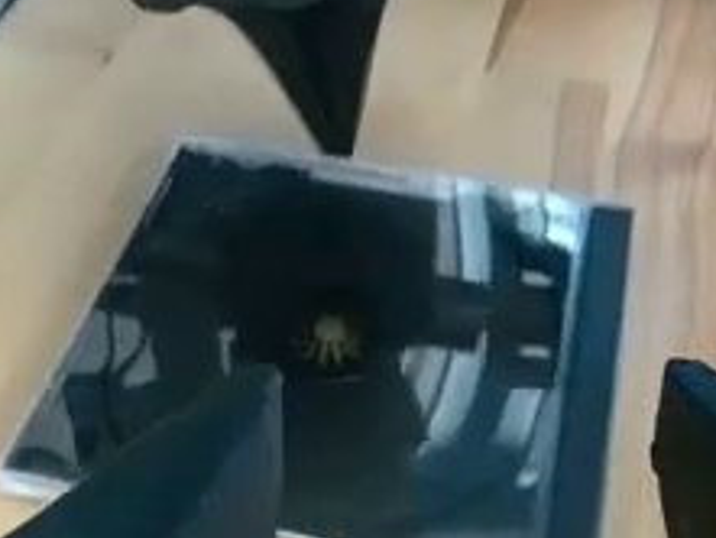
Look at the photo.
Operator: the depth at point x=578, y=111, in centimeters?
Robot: 35.6 cm
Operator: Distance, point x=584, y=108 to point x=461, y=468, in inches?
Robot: 5.9 in
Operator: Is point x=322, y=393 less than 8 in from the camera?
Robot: Nope
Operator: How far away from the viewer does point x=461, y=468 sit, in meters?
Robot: 0.264 m
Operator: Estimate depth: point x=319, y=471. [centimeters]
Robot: 26.5 cm
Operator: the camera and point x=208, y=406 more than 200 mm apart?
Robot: Nope
